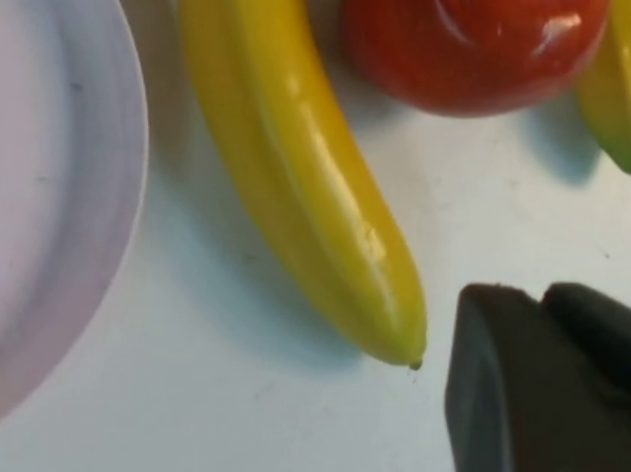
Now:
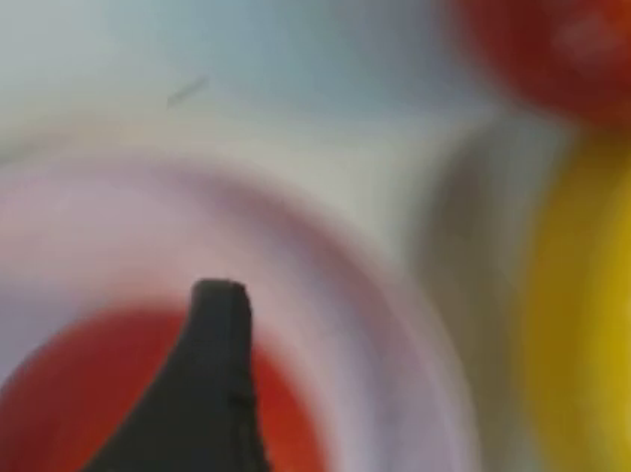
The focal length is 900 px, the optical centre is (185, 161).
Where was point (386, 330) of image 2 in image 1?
[48, 30]
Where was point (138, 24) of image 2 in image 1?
out of view
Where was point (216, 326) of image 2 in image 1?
on the gripper
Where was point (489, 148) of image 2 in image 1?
out of view
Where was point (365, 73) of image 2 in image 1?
out of view
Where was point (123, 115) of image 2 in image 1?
out of view
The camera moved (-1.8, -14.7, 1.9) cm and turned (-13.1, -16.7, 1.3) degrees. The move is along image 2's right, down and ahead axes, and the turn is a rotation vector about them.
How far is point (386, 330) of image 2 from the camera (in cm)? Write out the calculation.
In image 1: (48, 30)
Lens distortion: small
Corrected for the turn = (48, 30) rotated by (13.1, 16.7, -1.3) degrees = (307, -192)
Shift in y = -192 − 330 = -522 px
Pixels from centre = -192 − 161 = -353 px
Depth = (focal length × move down − pixels from centre × move ahead) ÷ shift = (900 × (-14.7) − (-353) × 1.9) ÷ (-522) = (-13230 − (-670.7)) ÷ (-522) = -12559.3 ÷ (-522) = 24.1 cm
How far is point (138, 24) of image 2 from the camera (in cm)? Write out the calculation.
In image 1: out of view, so can't triangulate
Depth by eye ≈ 23.8 cm
